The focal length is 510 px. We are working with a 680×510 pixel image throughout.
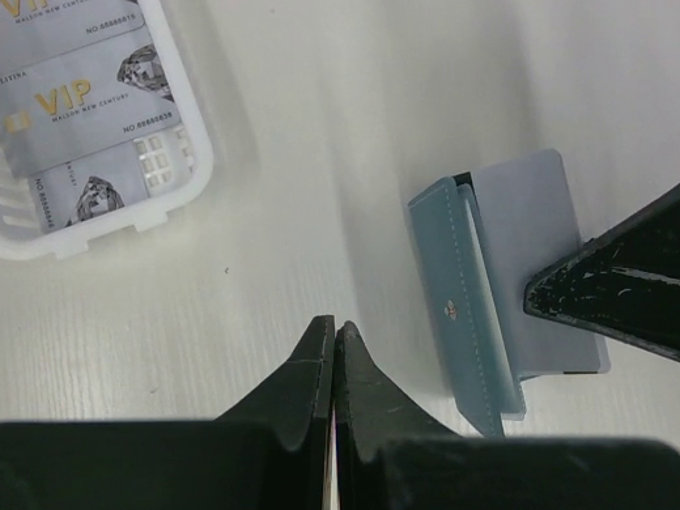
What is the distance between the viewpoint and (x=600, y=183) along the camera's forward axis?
285 millimetres

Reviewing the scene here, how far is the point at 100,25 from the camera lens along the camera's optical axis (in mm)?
256

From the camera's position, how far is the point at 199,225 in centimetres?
25.8

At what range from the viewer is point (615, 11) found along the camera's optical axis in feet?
0.969

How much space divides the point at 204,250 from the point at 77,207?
2.58 inches

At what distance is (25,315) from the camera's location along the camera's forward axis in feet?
0.803

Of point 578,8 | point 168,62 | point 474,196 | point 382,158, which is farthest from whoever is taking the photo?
point 578,8

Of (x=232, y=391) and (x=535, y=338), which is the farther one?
(x=232, y=391)

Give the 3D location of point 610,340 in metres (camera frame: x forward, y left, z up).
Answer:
(0.278, -0.147, -0.047)

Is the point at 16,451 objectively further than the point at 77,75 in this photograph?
No

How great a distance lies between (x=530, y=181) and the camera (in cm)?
19.8

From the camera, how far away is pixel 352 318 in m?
0.263

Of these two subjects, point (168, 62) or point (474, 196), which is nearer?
point (474, 196)

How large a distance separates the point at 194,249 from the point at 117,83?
0.301 ft

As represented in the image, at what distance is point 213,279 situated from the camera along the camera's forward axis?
0.843 ft

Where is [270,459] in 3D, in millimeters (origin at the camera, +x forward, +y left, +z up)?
(38, 5, -16)

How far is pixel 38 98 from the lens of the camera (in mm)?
250

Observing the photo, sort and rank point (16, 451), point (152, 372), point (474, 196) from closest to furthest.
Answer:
point (16, 451)
point (474, 196)
point (152, 372)

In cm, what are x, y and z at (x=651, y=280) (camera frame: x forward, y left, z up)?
(16.6, -10.1, -0.8)

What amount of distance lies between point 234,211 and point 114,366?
0.098 m

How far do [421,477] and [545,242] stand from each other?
184mm

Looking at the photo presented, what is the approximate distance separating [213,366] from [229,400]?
0.019 meters

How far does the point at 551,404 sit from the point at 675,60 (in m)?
0.209
